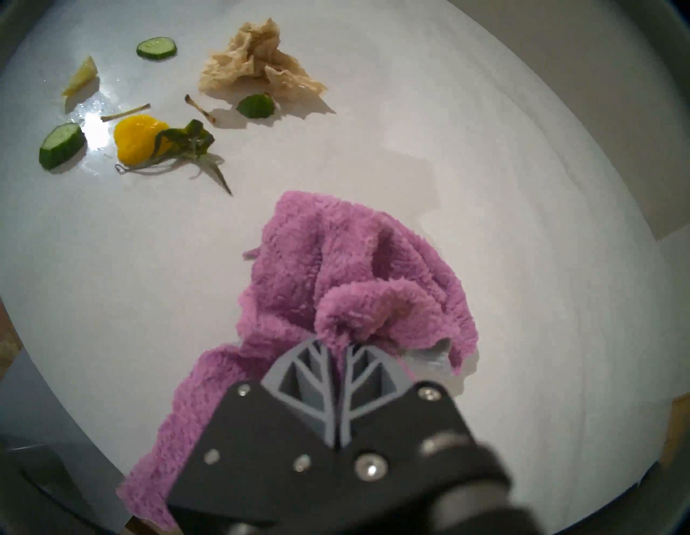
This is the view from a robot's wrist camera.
- Find the depth of the cloth seen at (335, 269).
- Roughly 103 millimetres from the viewpoint.
- Find the depth of pixel (153, 408).
- Roughly 87 millimetres from the viewpoint.
- Find the depth of pixel (97, 117).
- Roughly 117 millimetres from the viewpoint.
- Find the depth of pixel (153, 266).
- Roughly 105 millimetres from the viewpoint.
- Find the depth of pixel (357, 95).
- Roughly 197 millimetres from the viewpoint.
- Find the depth of pixel (345, 63).
- Roughly 210 millimetres from the viewpoint.
- Compute the depth of pixel (268, 237) in camera coordinates.
- Around 110 millimetres.
- Determine the distance from pixel (153, 266) to the cloth seen at (335, 269).
- About 78 millimetres.
